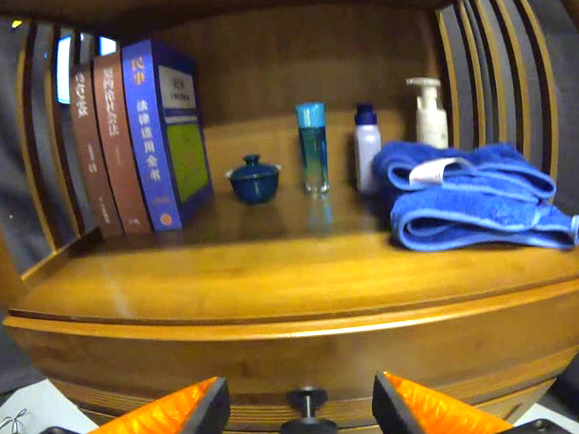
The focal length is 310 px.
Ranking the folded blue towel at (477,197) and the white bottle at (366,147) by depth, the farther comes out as the white bottle.
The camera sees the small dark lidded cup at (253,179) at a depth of 38 cm.
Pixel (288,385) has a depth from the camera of 16 cm.
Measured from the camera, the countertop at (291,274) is 21 cm away.
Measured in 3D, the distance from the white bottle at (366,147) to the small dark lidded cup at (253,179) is 15 cm.
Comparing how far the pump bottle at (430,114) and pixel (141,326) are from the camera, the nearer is pixel (141,326).
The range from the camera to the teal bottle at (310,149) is 39 cm.
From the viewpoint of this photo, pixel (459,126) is 42 cm away.
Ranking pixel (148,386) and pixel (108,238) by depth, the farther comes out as pixel (108,238).
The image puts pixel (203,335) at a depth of 16 cm.
